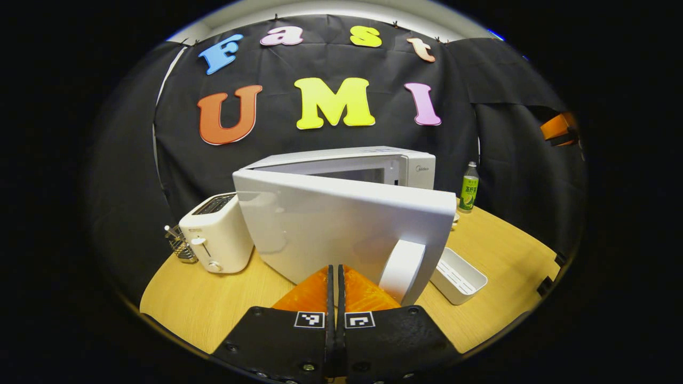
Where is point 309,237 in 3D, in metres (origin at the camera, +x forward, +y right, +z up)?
(0.173, -0.032, -0.051)

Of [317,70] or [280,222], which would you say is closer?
[280,222]

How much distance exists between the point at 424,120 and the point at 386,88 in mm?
252

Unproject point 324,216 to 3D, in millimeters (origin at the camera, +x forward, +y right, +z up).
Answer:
(149, -14, -22)

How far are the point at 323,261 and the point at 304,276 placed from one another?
7.7cm

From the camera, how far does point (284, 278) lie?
28.9 centimetres

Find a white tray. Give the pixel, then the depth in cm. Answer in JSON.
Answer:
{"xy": [459, 269], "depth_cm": 23.8}

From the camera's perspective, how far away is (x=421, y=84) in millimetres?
629

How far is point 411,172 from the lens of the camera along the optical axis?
304mm

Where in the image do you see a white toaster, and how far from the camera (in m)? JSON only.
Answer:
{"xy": [216, 232], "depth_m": 0.247}

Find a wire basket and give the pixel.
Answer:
[179, 248]

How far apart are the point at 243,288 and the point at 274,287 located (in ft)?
0.22

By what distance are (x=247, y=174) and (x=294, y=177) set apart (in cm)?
10.5

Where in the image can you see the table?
(213, 304)

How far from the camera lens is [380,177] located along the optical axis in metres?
0.35

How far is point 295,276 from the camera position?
242mm

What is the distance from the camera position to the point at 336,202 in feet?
0.45

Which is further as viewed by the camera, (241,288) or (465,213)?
(465,213)

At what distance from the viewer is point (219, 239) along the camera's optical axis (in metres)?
0.25

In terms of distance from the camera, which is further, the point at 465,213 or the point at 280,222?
the point at 465,213

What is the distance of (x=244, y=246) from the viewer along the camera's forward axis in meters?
0.33
